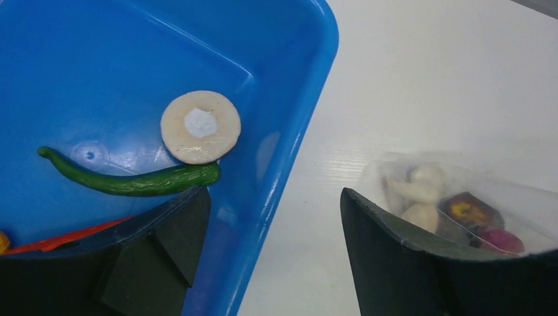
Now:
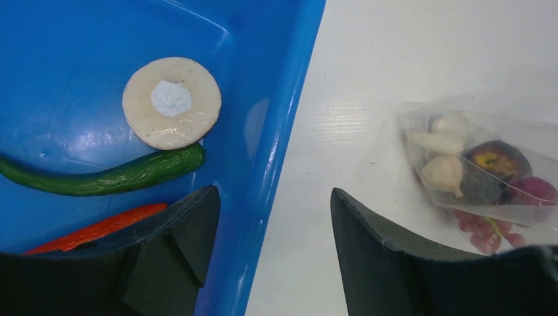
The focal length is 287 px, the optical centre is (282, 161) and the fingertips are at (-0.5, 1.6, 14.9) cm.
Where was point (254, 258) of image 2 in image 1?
[251, 261]
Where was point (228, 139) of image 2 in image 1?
[241, 163]
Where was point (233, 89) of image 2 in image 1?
[251, 122]
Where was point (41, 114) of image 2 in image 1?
[92, 124]
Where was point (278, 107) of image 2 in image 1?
[286, 140]
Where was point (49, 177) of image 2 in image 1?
[91, 174]
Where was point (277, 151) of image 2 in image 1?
[281, 177]
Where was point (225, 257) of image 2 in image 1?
[228, 260]
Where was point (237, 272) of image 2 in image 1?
[236, 276]
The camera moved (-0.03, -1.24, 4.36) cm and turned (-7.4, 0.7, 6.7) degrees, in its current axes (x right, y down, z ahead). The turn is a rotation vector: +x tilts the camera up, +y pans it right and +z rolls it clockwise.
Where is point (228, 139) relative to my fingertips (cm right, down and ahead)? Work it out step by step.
Match in image 1: (241, 163)
Lens distortion: small
Corrected for the turn = (241, 163) rotated by (7.4, -0.7, -6.7) degrees = (235, 131)
Shift in y = 131 - 139 = -8 px, too small to triangulate
Depth: about 23.4 cm
Right of the camera = (x - centre x) * depth / focal length = (228 - 282) * 23.4 / 287 = -4.4 cm
Down from the camera = (y - centre y) * depth / focal length = (139 - 161) * 23.4 / 287 = -1.8 cm
Offset = (right, down, depth) - fingertips = (-4.4, -1.8, 23.4) - (-0.5, 1.6, 14.9) = (-3.9, -3.4, 8.5) cm
Would closing now pinch that exact spot? no
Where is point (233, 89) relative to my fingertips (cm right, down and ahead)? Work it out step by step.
Match in image 1: (251, 122)
Lens distortion: small
Corrected for the turn = (251, 122) rotated by (7.4, -0.7, -6.7) degrees = (240, 88)
Shift in x = 240 - 233 = 7 px, too small to triangulate
Depth: about 25.9 cm
Right of the camera = (x - centre x) * depth / focal length = (233 - 282) * 25.9 / 287 = -4.4 cm
Down from the camera = (y - centre y) * depth / focal length = (89 - 161) * 25.9 / 287 = -6.5 cm
Offset = (right, down, depth) - fingertips = (-4.4, -6.5, 25.9) - (-0.5, 1.6, 14.9) = (-3.9, -8.1, 11.0) cm
Would closing now pinch that exact spot? no
